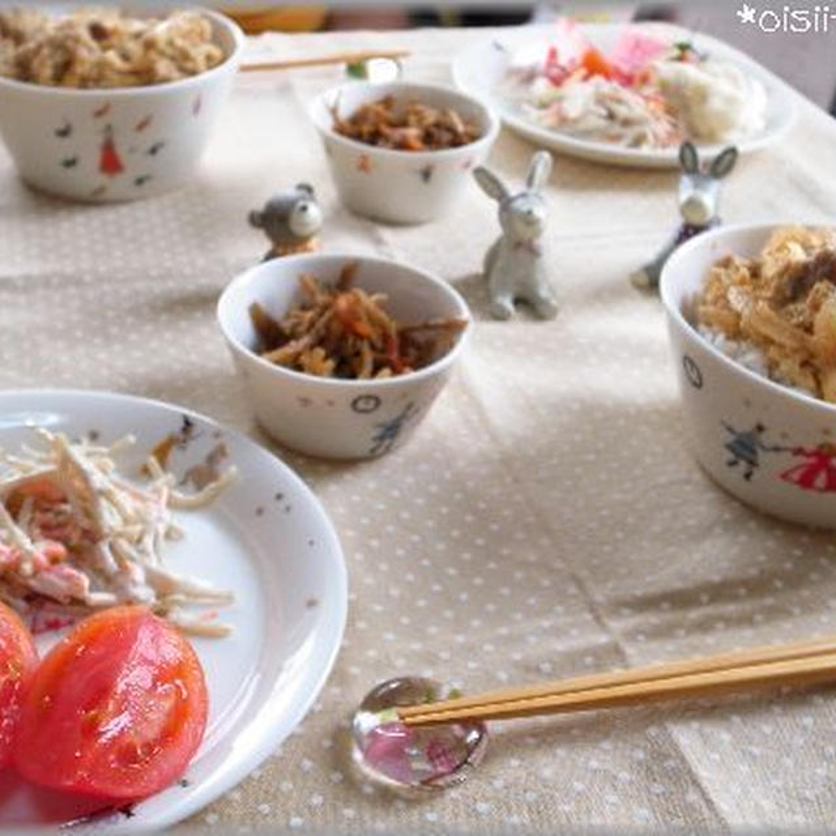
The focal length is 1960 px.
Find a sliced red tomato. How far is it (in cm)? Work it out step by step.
Pixel: (114, 708)
Endpoints: (39, 783), (183, 638)
Apparent size = sqrt((183 - 39)**2 + (783 - 638)**2) = 204 px
Physical size ~ 6.7 cm
Depth = focal length * physical size / apparent size = 1960 * 6.7 / 204 = 64.4 cm
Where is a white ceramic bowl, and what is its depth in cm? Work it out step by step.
Pixel: (331, 397)
Endpoints: (221, 327), (443, 384)
Apparent size = sqrt((443 - 221)**2 + (384 - 327)**2) = 229 px
Physical size ~ 9.2 cm
Depth = focal length * physical size / apparent size = 1960 * 9.2 / 229 = 78.7 cm
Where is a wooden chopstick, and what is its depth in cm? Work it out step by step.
Pixel: (324, 60)
Endpoints: (241, 68), (408, 52)
Apparent size = sqrt((408 - 241)**2 + (68 - 52)**2) = 168 px
Physical size ~ 9.6 cm
Depth = focal length * physical size / apparent size = 1960 * 9.6 / 168 = 112.0 cm
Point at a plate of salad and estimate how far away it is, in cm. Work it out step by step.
Pixel: (626, 92)
Endpoints: (453, 71), (793, 110)
Apparent size = sqrt((793 - 453)**2 + (110 - 71)**2) = 342 px
Physical size ~ 18.8 cm
Depth = focal length * physical size / apparent size = 1960 * 18.8 / 342 = 107.7 cm
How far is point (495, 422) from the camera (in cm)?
83.3
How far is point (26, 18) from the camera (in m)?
0.96
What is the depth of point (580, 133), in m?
1.06
